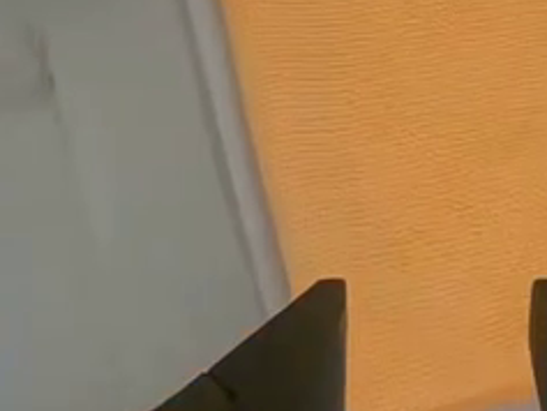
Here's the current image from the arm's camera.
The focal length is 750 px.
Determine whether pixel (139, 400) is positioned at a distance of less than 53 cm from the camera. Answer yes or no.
Yes

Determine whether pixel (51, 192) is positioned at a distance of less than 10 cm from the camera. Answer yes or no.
No

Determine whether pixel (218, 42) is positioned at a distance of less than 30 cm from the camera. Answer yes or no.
Yes

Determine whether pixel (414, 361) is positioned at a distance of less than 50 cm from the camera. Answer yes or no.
Yes

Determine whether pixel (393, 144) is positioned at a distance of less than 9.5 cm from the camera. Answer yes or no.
No

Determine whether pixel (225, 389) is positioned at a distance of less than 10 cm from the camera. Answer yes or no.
Yes

